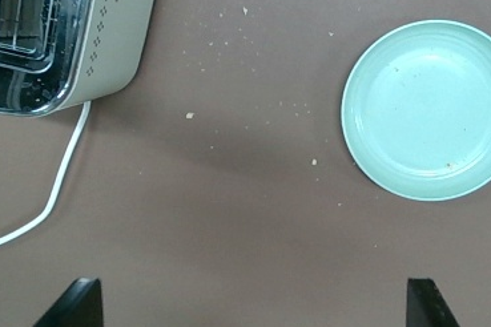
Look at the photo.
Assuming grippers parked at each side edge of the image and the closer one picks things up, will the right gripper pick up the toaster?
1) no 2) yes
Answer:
1
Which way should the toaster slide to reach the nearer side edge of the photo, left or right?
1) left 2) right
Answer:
1
